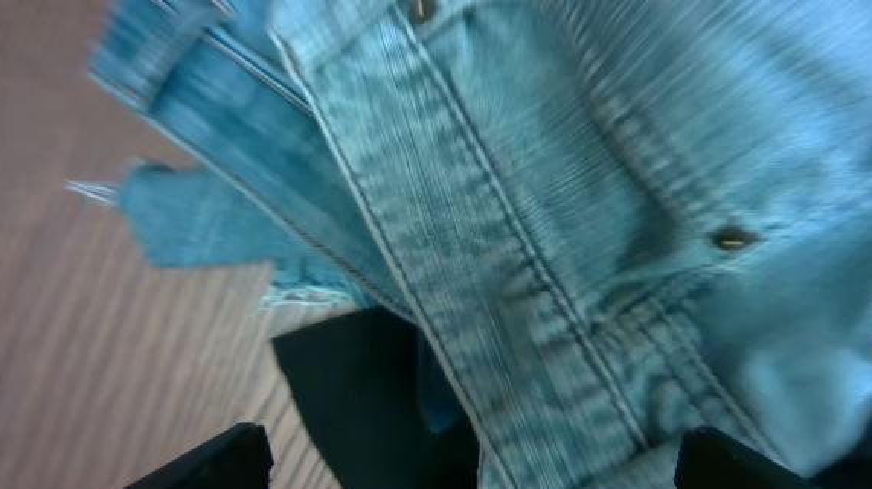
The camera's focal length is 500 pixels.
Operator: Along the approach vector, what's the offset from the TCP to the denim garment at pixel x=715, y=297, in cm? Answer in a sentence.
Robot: The remaining forward travel before the fingers are even with the denim garment at pixel x=715, y=297 is 5.2 cm.
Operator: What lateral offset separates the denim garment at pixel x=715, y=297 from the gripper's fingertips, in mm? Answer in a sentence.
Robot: Measured left/right from the fingertips, the denim garment at pixel x=715, y=297 sits 68 mm to the right.
